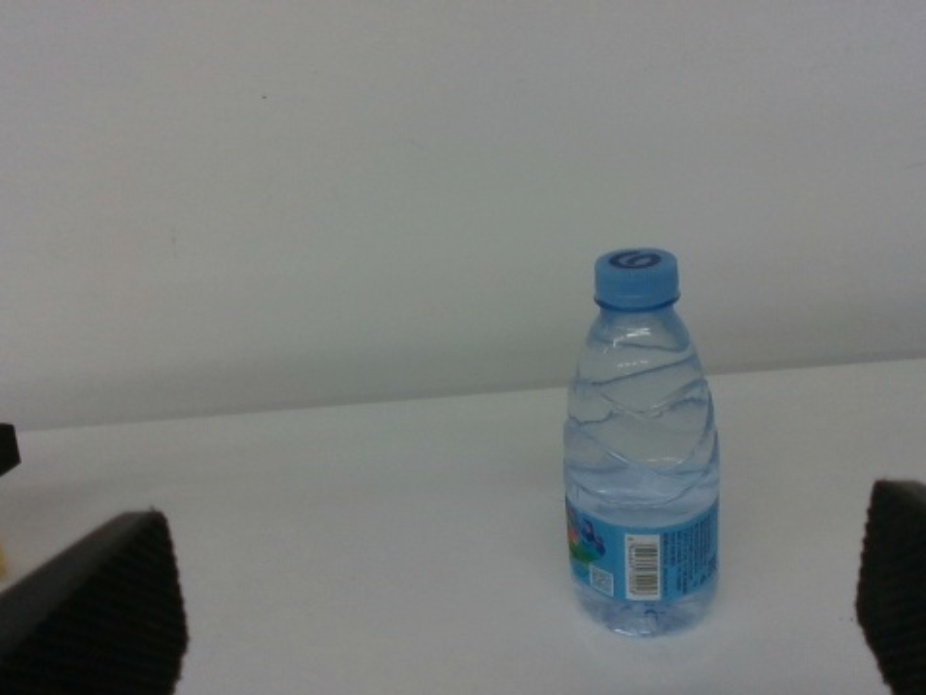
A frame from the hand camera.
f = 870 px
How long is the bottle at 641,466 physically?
16.2 cm
